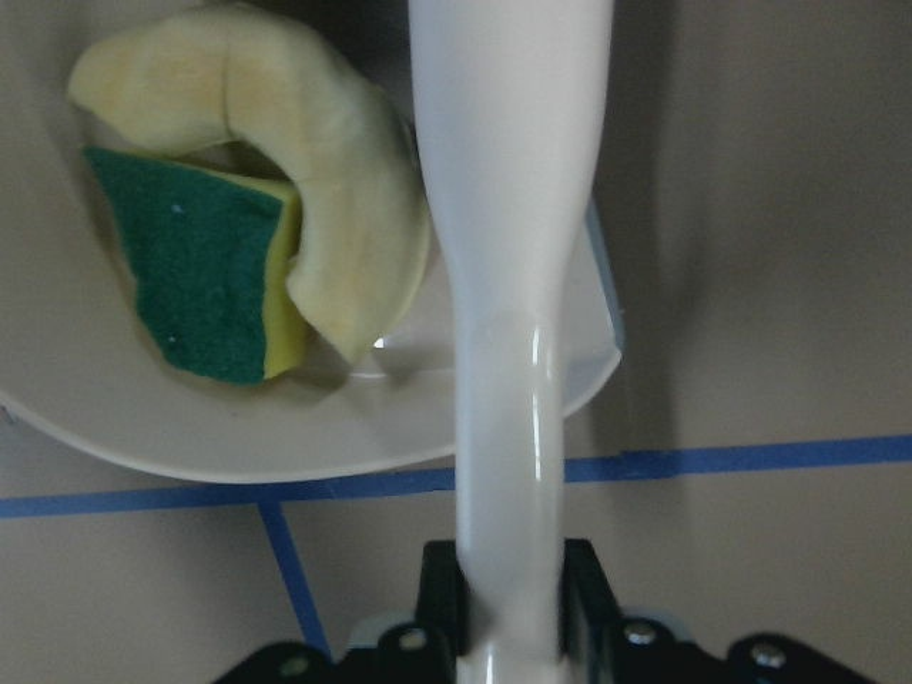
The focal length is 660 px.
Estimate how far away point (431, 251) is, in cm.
19.7
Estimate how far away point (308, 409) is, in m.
0.21
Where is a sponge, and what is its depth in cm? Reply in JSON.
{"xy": [200, 271], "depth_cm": 19.2}
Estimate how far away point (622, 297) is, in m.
0.21
